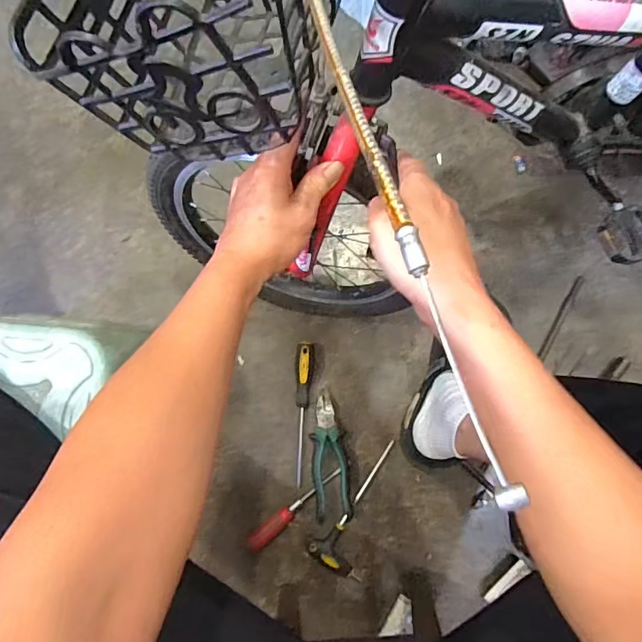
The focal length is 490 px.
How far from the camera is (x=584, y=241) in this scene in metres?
0.812

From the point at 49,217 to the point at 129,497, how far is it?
782 millimetres

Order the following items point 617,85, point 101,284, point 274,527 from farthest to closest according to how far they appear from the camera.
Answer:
1. point 101,284
2. point 274,527
3. point 617,85

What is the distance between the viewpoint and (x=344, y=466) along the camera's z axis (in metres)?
0.760

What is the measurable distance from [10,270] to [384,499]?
2.452ft

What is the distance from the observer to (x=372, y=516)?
763 millimetres

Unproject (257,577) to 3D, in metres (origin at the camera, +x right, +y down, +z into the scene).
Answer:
(-0.096, 0.389, 0.750)

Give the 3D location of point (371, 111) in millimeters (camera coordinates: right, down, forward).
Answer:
(42, -173, 404)

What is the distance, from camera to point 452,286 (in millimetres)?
318

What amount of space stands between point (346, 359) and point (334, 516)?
0.243 m

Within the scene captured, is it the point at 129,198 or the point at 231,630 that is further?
the point at 129,198

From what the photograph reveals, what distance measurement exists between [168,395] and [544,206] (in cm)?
76.8

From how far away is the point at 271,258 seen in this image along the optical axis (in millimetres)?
382

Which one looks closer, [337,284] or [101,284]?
[337,284]

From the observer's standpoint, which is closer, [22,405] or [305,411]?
[22,405]

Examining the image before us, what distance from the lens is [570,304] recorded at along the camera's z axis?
81.0 centimetres

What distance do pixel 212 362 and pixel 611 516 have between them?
0.246m

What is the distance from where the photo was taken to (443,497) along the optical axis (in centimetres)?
74.3

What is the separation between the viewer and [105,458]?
0.824ft

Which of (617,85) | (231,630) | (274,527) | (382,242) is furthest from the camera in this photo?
(274,527)

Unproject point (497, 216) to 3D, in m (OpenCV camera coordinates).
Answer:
(0.300, -0.177, 0.834)

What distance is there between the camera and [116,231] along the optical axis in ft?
2.825

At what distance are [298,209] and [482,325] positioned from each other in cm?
17.0
